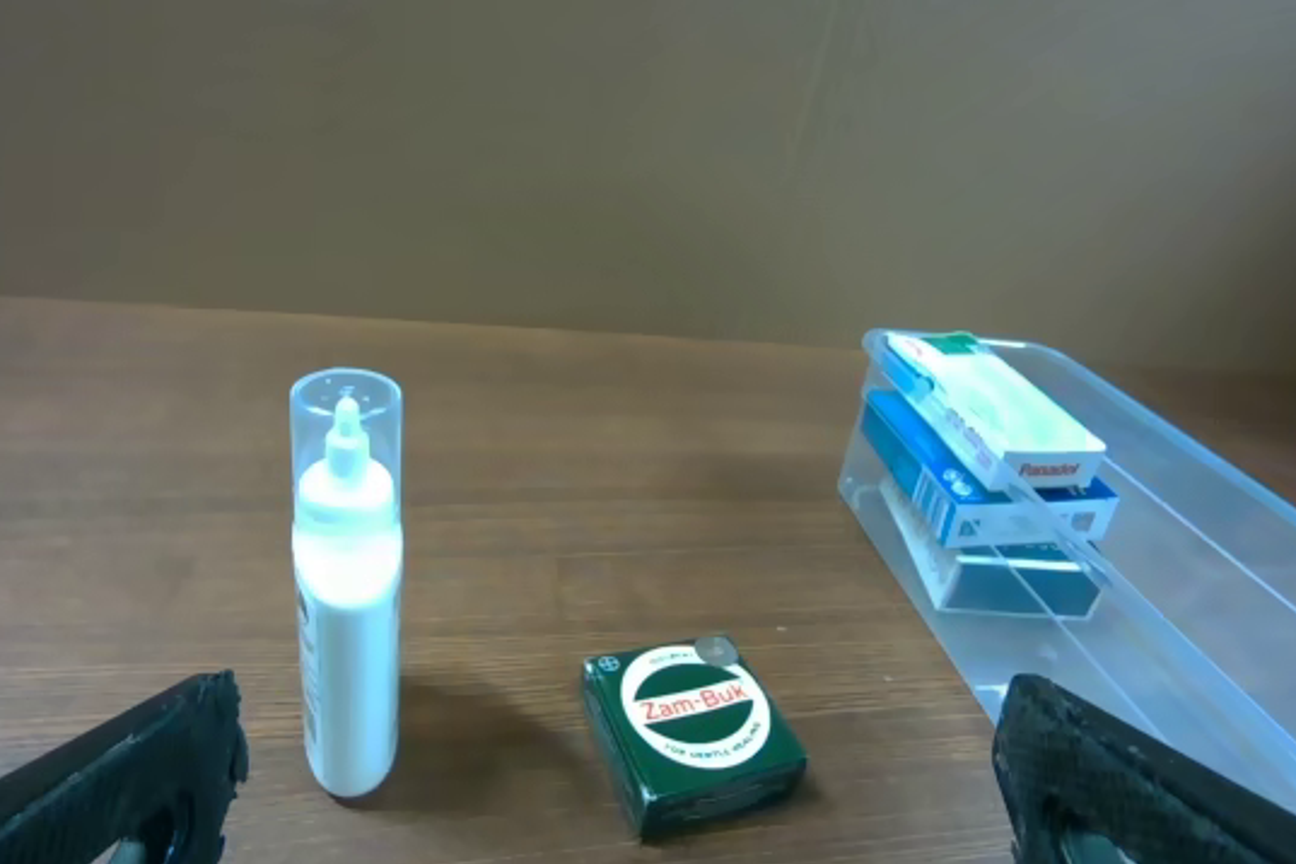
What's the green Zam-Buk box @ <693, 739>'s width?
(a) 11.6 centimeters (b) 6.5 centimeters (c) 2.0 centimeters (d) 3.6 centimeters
(b) 6.5 centimeters
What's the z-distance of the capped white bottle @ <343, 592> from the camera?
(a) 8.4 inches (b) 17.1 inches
(a) 8.4 inches
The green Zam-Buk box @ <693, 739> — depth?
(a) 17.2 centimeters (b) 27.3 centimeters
(b) 27.3 centimeters
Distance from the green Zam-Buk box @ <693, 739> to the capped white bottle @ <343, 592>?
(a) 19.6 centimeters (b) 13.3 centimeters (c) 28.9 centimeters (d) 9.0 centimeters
(b) 13.3 centimeters
